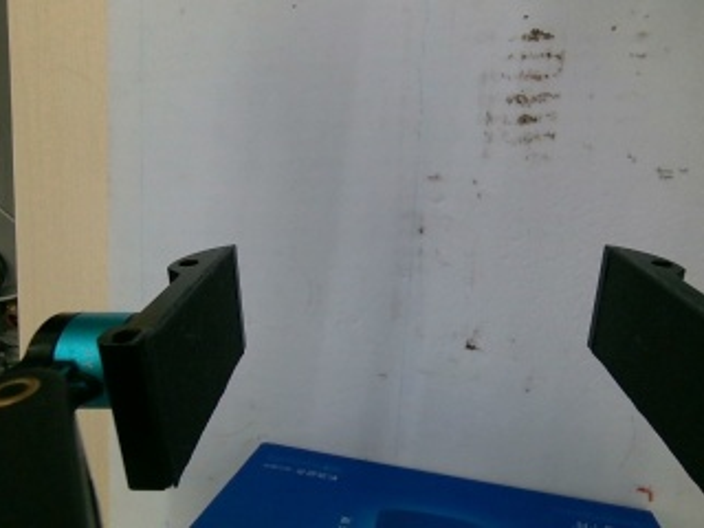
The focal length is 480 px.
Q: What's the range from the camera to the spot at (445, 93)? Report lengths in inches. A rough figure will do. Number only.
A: 11
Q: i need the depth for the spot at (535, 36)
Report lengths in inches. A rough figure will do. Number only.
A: 10
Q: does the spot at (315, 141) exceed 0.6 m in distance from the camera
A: no
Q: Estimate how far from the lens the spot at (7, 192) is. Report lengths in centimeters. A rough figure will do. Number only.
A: 117
